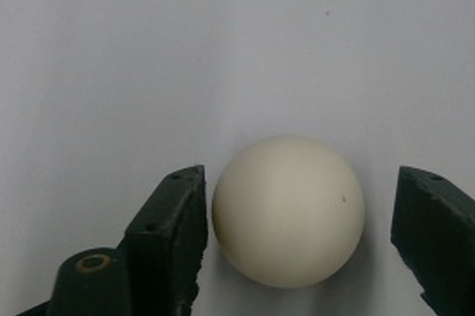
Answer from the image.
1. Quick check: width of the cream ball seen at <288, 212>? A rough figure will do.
I'd say 3 centimetres.
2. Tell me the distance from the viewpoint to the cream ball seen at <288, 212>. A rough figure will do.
Looks like 8 centimetres.
